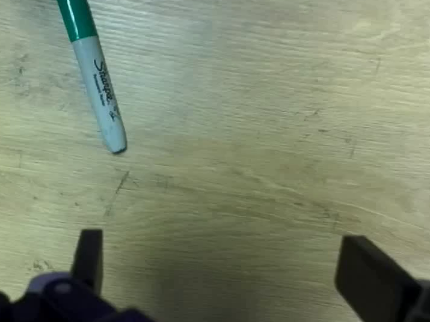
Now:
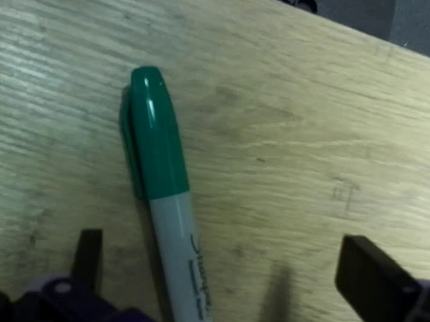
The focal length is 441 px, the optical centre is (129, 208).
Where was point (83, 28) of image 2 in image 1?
out of view
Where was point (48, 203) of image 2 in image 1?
[22, 53]
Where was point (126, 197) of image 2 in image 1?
[64, 45]
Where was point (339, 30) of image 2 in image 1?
out of view
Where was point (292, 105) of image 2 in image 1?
out of view
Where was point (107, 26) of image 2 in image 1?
out of view
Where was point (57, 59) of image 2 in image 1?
out of view
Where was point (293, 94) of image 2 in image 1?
out of view
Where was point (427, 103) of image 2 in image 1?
out of view
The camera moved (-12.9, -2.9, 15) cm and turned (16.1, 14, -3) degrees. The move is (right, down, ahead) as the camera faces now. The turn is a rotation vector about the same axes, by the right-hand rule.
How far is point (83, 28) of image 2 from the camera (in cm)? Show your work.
Match in image 1: out of view, so can't triangulate
Depth by eye ≈ 18.5 cm
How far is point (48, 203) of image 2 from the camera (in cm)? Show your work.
Match in image 1: (22, 53)
Lens distortion: small
With the camera's turn undone = (22, 53) rotated by (-16.1, -14, 3) degrees = (-86, 167)
Disparity in x = -86 - 48 = -134 px
Pixels from centre = -86 - 129 = -215 px
Depth = (focal length * move right - pixels from centre * move ahead) / disparity = (441 * (-12.9) - (-215) * 15) / (-134) = (-5688.9 - (-3225)) / (-134) = -2463.9 / (-134) = 18.4 cm
